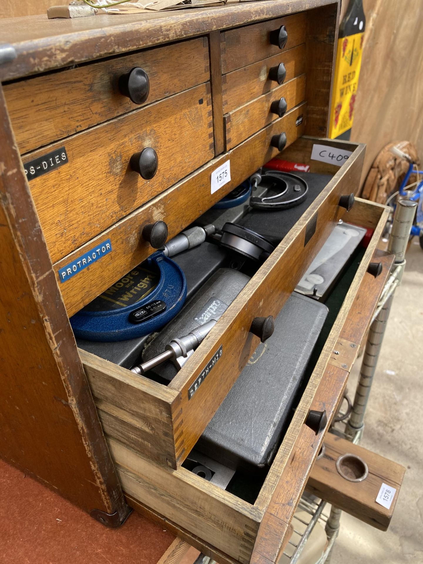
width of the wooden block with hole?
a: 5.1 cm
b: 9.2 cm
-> b: 9.2 cm
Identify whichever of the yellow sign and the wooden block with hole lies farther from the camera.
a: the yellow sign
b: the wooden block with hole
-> a: the yellow sign
